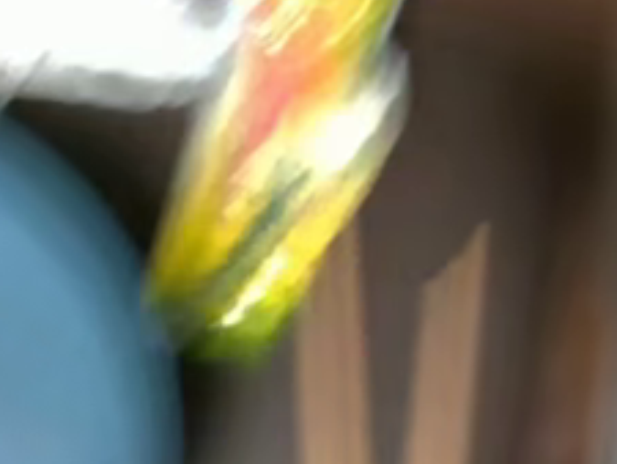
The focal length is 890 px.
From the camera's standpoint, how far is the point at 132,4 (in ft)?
0.926

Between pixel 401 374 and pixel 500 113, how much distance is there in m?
0.091

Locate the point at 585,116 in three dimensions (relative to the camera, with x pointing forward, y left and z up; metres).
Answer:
(0.284, -0.092, 0.038)

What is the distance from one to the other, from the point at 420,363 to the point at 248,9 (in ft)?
0.400

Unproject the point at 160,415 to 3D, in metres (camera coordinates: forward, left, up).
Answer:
(0.278, 0.043, -0.055)

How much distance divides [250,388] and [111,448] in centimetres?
4.4

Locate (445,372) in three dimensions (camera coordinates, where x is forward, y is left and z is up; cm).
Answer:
(27.6, -4.4, -4.4)

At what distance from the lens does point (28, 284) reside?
0.939 feet

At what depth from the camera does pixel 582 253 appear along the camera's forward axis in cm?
27.8

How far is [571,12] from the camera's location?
29.1cm

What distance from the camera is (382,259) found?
28.3 centimetres

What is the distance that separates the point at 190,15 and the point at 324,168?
0.063 metres

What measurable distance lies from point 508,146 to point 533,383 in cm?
7.6

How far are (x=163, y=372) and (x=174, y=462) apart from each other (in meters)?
0.028

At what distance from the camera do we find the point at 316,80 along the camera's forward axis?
27.5 centimetres

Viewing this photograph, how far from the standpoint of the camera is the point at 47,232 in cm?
27.7

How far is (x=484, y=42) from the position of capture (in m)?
0.292

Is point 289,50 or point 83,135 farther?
point 83,135

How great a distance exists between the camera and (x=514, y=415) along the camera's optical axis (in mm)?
272
